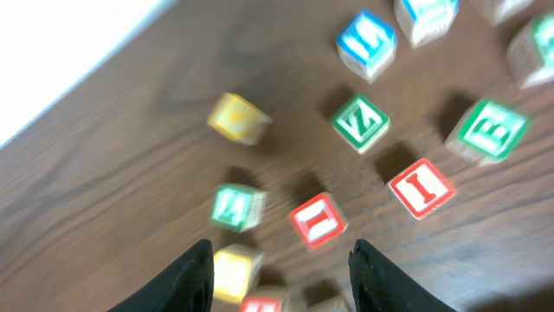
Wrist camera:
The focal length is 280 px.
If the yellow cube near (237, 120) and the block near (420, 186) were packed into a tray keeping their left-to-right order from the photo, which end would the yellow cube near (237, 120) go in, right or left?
Left
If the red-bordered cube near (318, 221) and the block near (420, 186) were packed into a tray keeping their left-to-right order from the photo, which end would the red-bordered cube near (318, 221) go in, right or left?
Left
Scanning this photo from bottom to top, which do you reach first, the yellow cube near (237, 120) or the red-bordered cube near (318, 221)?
The red-bordered cube
